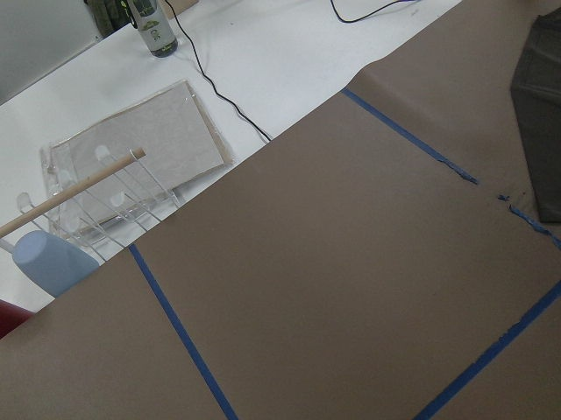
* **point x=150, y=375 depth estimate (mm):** 486
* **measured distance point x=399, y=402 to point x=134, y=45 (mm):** 969
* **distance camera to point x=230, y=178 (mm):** 606
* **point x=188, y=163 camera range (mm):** 767
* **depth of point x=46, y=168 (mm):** 845
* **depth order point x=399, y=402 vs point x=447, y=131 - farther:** point x=447, y=131
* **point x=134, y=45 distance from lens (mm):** 1002
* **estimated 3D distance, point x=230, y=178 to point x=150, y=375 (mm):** 285
